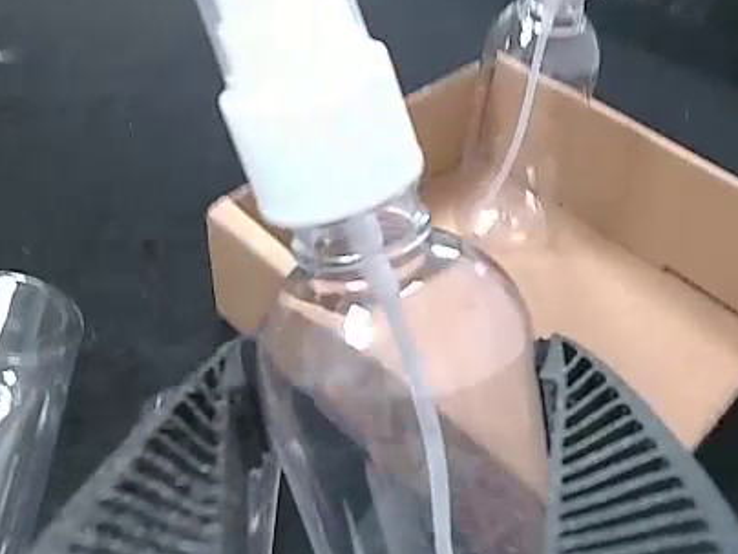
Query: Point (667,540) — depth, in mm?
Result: 88
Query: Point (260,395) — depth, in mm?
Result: 122
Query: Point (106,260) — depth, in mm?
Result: 311
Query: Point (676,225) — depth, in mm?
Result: 313
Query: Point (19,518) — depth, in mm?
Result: 231
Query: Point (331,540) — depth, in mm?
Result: 125
